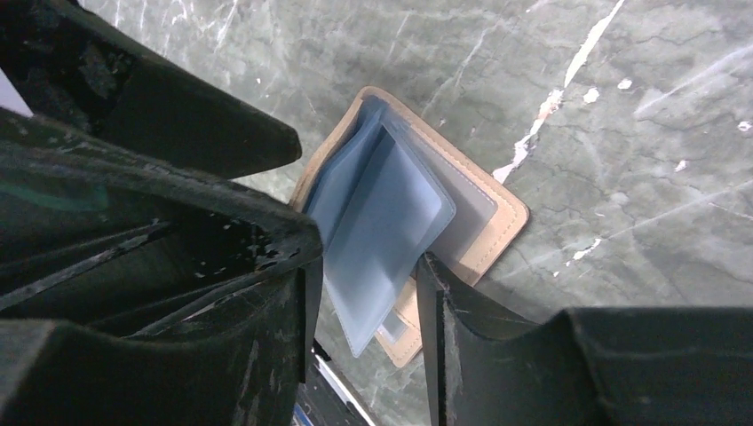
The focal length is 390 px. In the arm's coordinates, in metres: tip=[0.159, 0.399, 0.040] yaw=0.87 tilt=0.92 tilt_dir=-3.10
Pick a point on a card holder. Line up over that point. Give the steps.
Card holder: at (487, 219)
Where the gripper would land: (398, 247)
Error right in the image ≈ 0.034 m
Error up in the image ≈ 0.016 m
Image right, in the arm's axes = (cos(yaw), sin(yaw)) = (cos(0.87), sin(0.87)) = (0.645, 0.764)
Image up, in the arm's axes = (-sin(yaw), cos(yaw)) = (-0.764, 0.645)
Move = error right * image right + error up * image up = 0.034 * (0.645, 0.764) + 0.016 * (-0.764, 0.645) = (0.010, 0.036) m
Target = tip + move = (0.159, 0.399) + (0.010, 0.036) = (0.169, 0.435) m
Distance to move = sqrt(0.010^2 + 0.036^2) = 0.037 m
Lined up before the move (within 0.02 m)? 0.037 >= 0.02, so no
